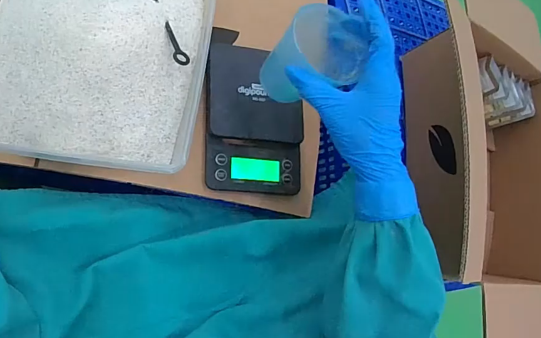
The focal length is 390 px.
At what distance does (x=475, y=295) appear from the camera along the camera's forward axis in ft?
1.400

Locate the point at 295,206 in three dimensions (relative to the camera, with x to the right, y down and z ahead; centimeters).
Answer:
(3.3, 5.0, 52.1)

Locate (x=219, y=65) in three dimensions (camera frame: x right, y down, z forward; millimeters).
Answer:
(-60, -135, 486)

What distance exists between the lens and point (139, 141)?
43.4cm

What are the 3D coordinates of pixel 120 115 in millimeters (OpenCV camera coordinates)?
(-167, -66, 416)

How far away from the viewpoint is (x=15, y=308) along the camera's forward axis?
26.3cm

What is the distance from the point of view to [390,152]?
1.078ft

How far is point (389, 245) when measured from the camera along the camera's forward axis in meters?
0.319

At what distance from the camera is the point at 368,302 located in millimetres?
324

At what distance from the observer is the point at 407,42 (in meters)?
0.693

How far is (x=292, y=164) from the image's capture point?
51.4cm

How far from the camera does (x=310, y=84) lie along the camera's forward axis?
327 millimetres
